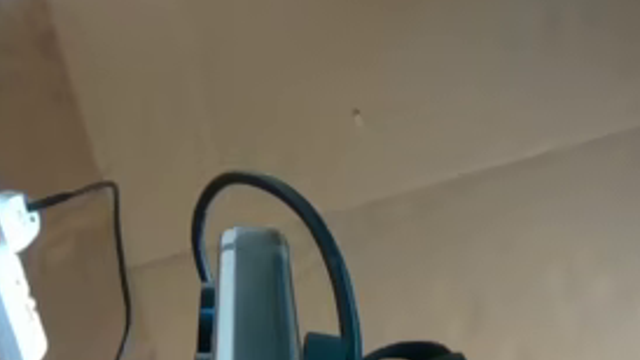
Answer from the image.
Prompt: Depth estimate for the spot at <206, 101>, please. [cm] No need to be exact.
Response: 102 centimetres

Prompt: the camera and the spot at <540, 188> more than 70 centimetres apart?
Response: yes

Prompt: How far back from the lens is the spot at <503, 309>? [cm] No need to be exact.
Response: 103 centimetres

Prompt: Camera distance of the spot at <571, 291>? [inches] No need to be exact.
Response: 40 inches

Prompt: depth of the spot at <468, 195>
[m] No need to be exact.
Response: 1.02 metres

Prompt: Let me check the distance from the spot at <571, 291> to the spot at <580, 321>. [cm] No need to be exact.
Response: 4 centimetres

